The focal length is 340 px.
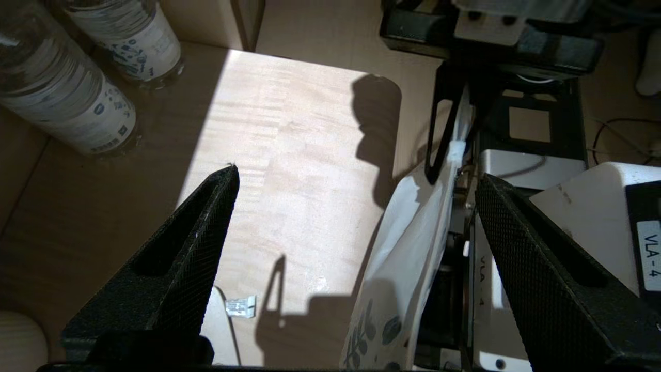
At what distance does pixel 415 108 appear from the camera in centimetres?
127.5

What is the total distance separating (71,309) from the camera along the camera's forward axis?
290mm

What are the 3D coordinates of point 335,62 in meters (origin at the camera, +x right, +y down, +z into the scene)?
(0.016, -0.514, 1.333)

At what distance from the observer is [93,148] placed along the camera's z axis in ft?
0.983

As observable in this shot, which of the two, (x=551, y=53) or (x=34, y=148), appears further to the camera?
(x=34, y=148)

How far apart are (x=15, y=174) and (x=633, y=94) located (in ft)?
5.805

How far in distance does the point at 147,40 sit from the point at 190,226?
0.286 meters

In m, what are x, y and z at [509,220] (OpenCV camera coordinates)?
(0.053, 0.008, 0.100)

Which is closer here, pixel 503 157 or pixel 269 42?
pixel 503 157

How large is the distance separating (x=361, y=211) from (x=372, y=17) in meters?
1.313

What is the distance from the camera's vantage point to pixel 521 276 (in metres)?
0.093

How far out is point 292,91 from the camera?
0.367 m

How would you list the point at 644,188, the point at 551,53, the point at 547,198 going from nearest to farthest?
the point at 551,53
the point at 644,188
the point at 547,198

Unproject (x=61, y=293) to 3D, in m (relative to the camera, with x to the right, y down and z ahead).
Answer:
(-0.238, 0.088, 0.294)

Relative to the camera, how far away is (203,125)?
35.0 cm

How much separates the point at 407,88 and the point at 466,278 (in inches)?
39.05

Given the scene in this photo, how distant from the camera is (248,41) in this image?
379 mm

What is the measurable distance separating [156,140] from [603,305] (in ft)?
1.207

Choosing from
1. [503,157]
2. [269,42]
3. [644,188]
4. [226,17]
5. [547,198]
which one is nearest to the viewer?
[644,188]

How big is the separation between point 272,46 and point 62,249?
123.0 cm

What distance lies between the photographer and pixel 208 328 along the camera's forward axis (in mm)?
276

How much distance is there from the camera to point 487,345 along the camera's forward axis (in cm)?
36.8
